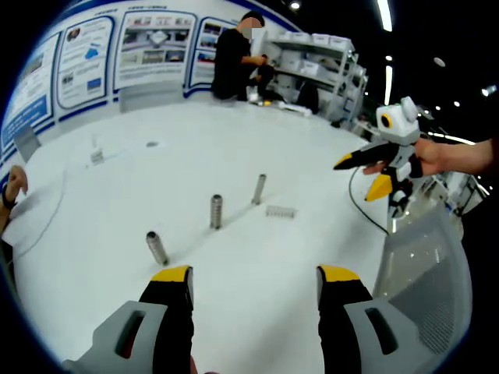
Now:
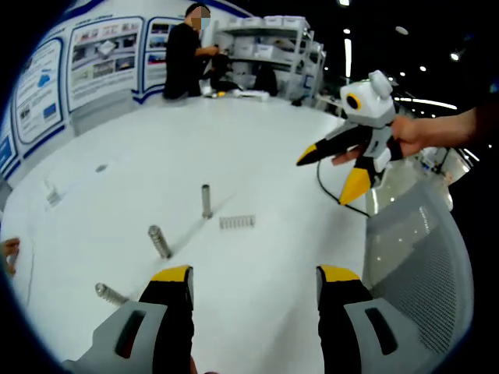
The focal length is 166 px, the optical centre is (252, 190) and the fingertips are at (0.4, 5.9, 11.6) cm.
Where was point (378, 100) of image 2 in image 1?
[406, 121]
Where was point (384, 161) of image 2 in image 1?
[405, 172]
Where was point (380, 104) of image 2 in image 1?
[408, 125]
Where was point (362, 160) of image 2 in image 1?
[387, 169]
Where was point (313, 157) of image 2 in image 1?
[348, 164]
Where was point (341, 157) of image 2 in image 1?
[371, 168]
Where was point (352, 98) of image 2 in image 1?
[385, 118]
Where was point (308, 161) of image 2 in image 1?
[343, 167]
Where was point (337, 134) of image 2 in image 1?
[370, 148]
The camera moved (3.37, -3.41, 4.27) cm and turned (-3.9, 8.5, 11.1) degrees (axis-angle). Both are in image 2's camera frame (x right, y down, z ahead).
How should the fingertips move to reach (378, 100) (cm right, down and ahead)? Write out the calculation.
Match in image 1: (406, 121)
Lens distortion: too large to triangulate
Estimated depth ≈ 14.8 cm
Right of the camera ≈ 16.9 cm
Down from the camera ≈ -12.2 cm
From the fingertips = (right, down, depth) - fingertips = (16.9, -12.2, 14.8) - (0.4, 5.9, 11.6) = (16.5, -18.1, 3.2) cm
Between the fingers? no
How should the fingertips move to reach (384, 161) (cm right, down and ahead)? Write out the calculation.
Match in image 1: (405, 172)
Lens distortion: too large to triangulate
Estimated depth ≈ 14.9 cm
Right of the camera ≈ 15.8 cm
Down from the camera ≈ -3.5 cm
From the fingertips = (right, down, depth) - fingertips = (15.8, -3.5, 14.9) - (0.4, 5.9, 11.6) = (15.4, -9.4, 3.3) cm
Between the fingers? no
